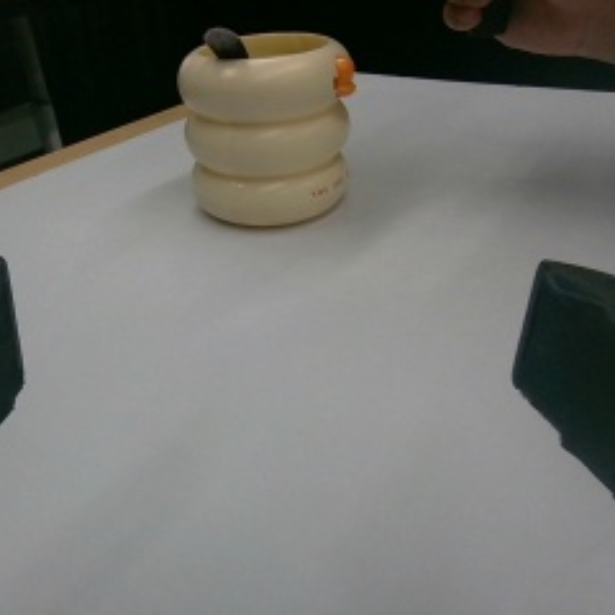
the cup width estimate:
9.7 centimeters
